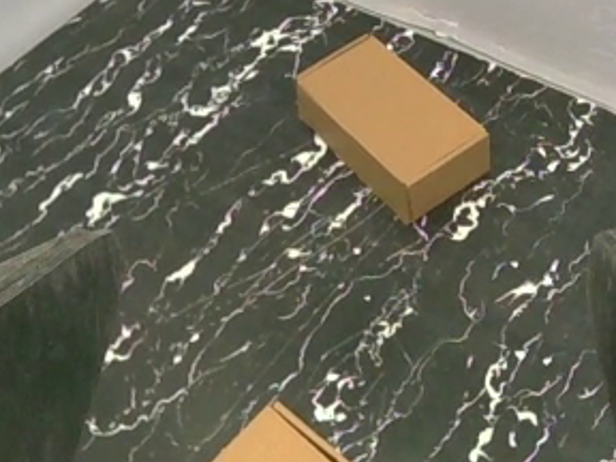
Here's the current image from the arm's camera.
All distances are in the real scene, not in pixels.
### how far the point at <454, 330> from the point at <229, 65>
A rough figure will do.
16 in

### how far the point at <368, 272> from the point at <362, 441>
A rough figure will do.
6 in

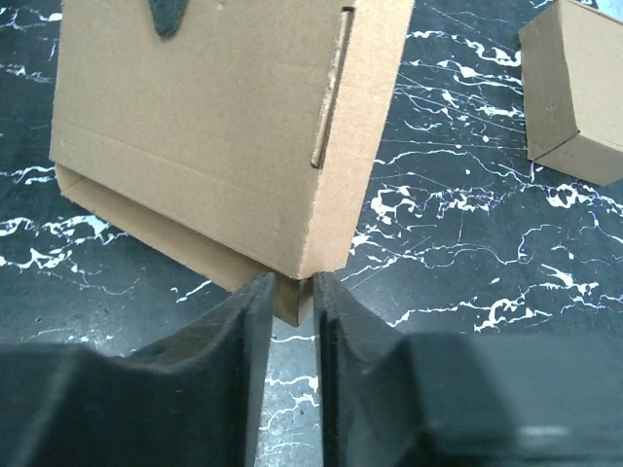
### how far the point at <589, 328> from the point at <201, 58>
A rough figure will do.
15 in

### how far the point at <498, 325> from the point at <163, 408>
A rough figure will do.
12 in

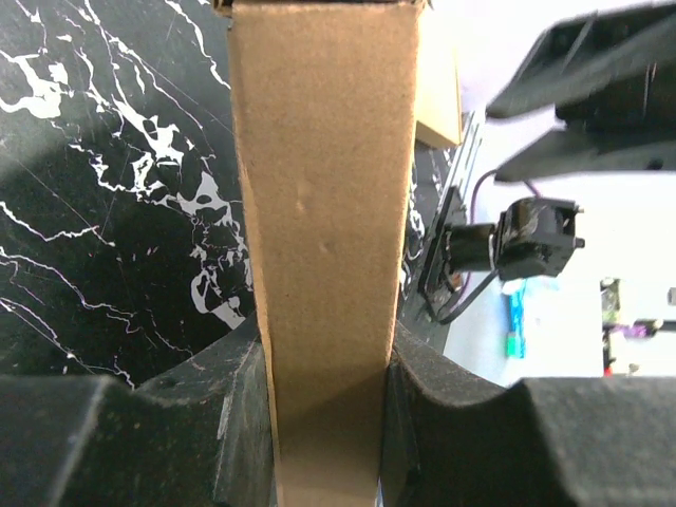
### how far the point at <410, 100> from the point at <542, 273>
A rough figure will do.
18 in

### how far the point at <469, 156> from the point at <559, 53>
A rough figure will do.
18 in

